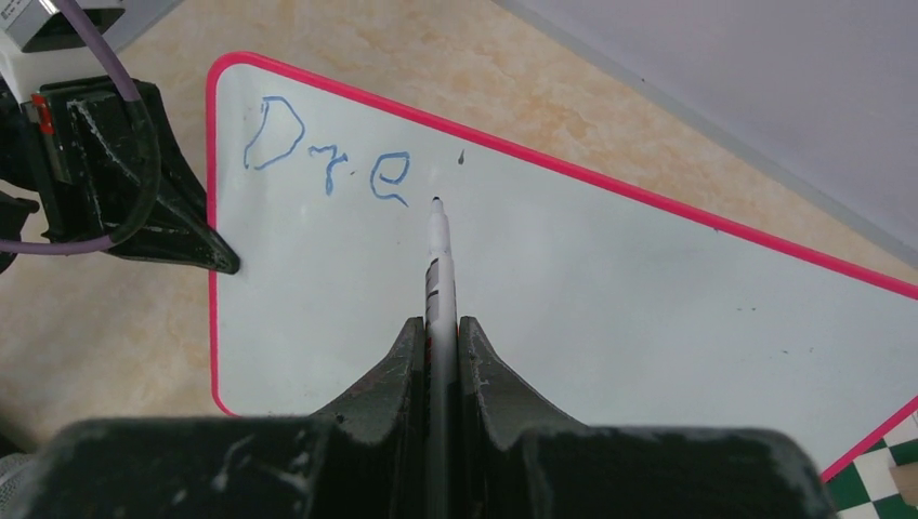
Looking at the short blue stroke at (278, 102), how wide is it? Approximately 2.4 cm
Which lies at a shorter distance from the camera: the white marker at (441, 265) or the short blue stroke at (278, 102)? The white marker
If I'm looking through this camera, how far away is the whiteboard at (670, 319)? Approximately 26.1 cm
